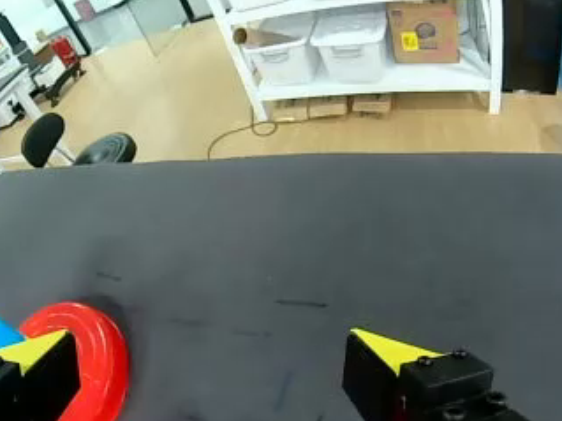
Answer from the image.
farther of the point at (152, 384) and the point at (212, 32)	the point at (212, 32)
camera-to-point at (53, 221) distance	48.4 cm
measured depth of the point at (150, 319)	33.2 cm
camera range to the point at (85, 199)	49.3 cm
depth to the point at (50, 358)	7.9 cm
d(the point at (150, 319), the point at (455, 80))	147.8 cm
